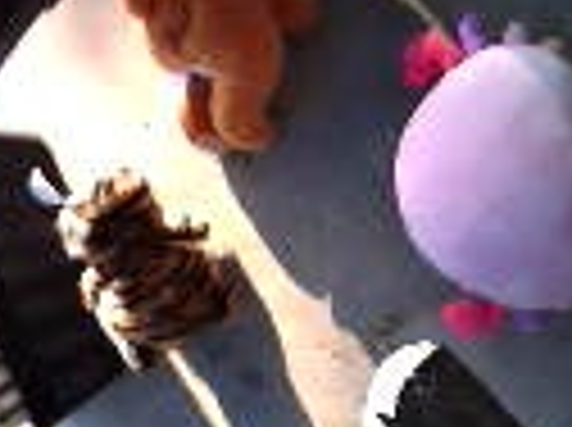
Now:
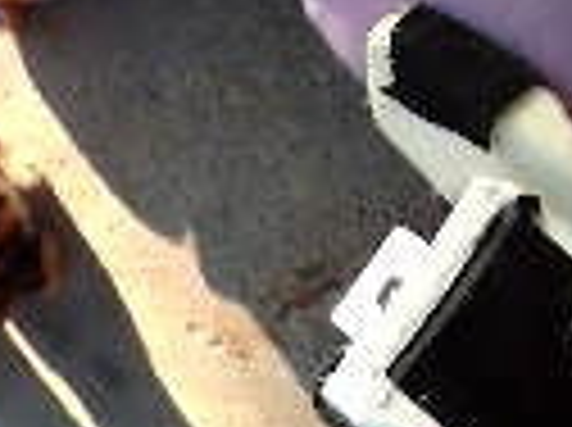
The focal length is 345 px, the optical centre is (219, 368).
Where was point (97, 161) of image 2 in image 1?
[276, 250]
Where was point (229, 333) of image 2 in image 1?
[343, 352]
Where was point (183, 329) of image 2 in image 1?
[314, 348]
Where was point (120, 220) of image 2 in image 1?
[282, 282]
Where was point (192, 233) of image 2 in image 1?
[330, 293]
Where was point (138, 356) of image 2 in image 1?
[278, 365]
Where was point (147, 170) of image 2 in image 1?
[309, 255]
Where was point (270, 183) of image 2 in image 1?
[374, 274]
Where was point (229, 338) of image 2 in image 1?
[342, 354]
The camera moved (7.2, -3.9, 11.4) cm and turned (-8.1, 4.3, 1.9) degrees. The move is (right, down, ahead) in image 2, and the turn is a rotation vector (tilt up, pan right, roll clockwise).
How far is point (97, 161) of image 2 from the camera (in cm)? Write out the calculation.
Match in image 1: (276, 250)
Lens distortion: too large to triangulate
Depth by eye ≈ 12.5 cm
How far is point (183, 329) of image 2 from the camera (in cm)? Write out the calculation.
Match in image 1: (314, 348)
Lens distortion: small
With the camera's turn undone = (314, 348) rotated by (8.1, -4.3, -1.9) degrees = (287, 296)
Disparity in x = 287 − 183 = 104 px
Pixels from centre = 287 − 219 = 68 px
Depth = (focal length × move right − pixels from centre × move ahead) / disparity = (345 × 7.2 − 68 × 11.4) / 104 = (2484 − 775.2) / 104 = 1708.8 / 104 = 16.4 cm
